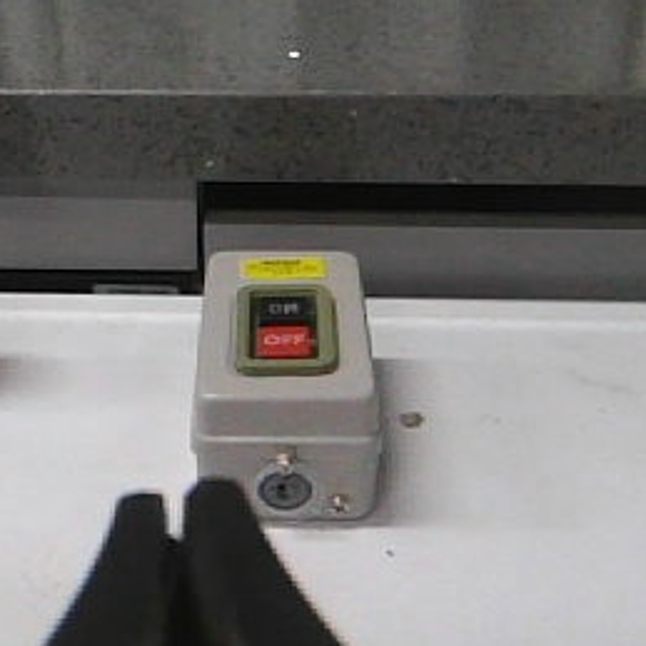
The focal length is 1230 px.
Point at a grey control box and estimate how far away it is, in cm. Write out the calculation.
Position in the image: (285, 385)
Opposite edges: (195, 386), (375, 386)
Size in pixels = 375 - 195 = 180 px
True size ~ 5.5 cm
Depth = focal length * true size / size in pixels = 1230 * 5.5 / 180 = 37.6 cm
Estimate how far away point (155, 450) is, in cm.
43.7
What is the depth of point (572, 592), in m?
0.37
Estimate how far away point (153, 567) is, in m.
0.10
